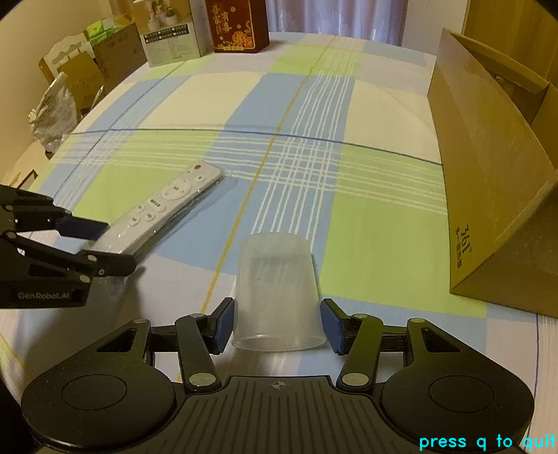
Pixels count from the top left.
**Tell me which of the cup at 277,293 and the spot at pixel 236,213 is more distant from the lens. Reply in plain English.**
Between the cup at 277,293 and the spot at pixel 236,213, the one lying at greater depth is the spot at pixel 236,213.

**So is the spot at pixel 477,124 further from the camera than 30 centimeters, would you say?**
No

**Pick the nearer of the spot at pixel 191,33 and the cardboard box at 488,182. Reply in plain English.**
Out of the spot at pixel 191,33 and the cardboard box at 488,182, closest to the camera is the cardboard box at 488,182.

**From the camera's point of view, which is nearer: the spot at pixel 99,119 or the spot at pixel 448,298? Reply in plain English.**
Between the spot at pixel 99,119 and the spot at pixel 448,298, the one closer to the camera is the spot at pixel 448,298.

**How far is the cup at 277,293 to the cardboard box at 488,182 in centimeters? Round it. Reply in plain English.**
The cup at 277,293 and the cardboard box at 488,182 sit about 16 centimeters from each other.

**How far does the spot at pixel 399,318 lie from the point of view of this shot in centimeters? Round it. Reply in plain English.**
The spot at pixel 399,318 lies at roughly 17 centimeters from the camera.

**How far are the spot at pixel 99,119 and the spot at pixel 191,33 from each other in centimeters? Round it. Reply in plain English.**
distance from the spot at pixel 99,119 to the spot at pixel 191,33 is roughly 25 centimeters

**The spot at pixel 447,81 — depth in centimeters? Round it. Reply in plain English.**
Relative to the camera, the spot at pixel 447,81 sits at a depth of 22 centimeters.

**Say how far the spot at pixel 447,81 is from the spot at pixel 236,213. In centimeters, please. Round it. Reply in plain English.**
The estimated distance from the spot at pixel 236,213 to the spot at pixel 447,81 is 29 centimeters.

